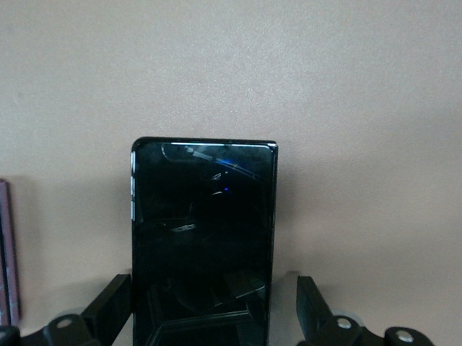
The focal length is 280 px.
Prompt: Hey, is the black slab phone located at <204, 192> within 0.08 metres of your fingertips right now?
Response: yes

